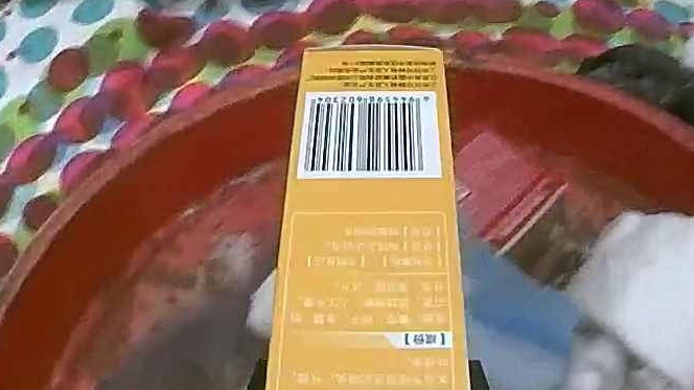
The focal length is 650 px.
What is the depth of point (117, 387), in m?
0.226
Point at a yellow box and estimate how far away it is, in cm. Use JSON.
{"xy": [369, 385], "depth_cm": 9.2}
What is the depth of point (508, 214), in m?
0.211
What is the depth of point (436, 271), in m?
0.101
